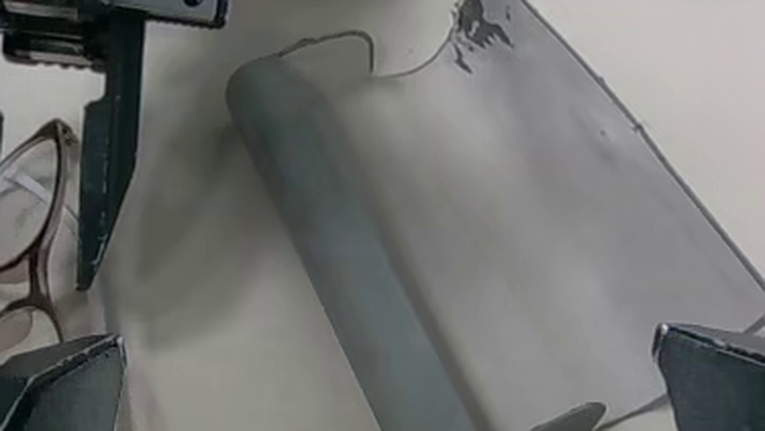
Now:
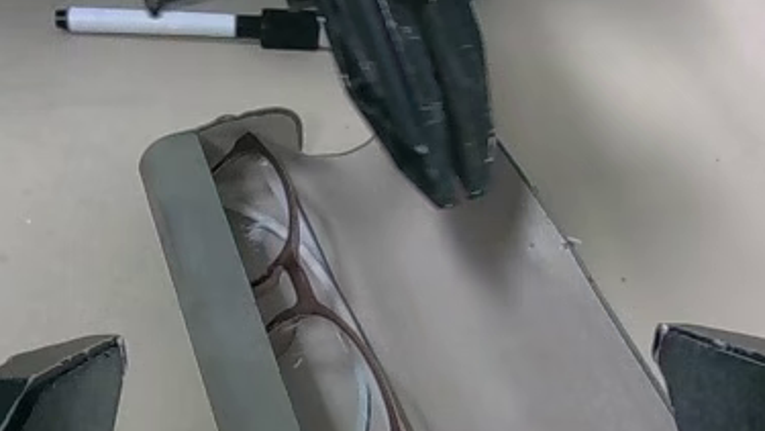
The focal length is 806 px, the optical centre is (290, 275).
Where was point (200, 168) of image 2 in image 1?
[288, 89]
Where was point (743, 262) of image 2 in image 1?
out of view
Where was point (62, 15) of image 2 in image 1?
out of view
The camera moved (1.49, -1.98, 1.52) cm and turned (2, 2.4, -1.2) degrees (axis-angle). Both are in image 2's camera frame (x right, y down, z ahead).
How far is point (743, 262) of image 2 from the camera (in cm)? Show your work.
Match in image 1: out of view, so can't triangulate
Estimated depth ≈ 28.3 cm
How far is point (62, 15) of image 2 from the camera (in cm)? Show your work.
Match in image 1: out of view, so can't triangulate
Estimated depth ≈ 31.1 cm
